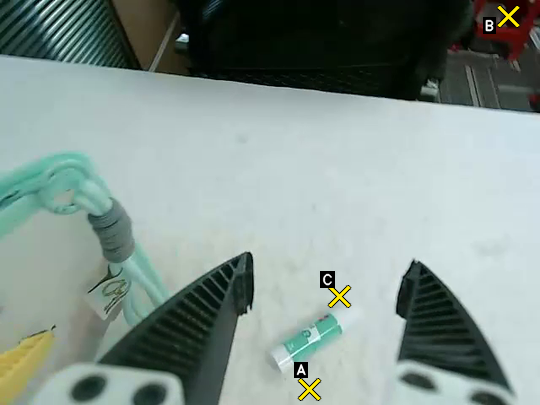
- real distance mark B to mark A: 176.4 cm
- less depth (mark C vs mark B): mark C
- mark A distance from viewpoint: 29.8 cm
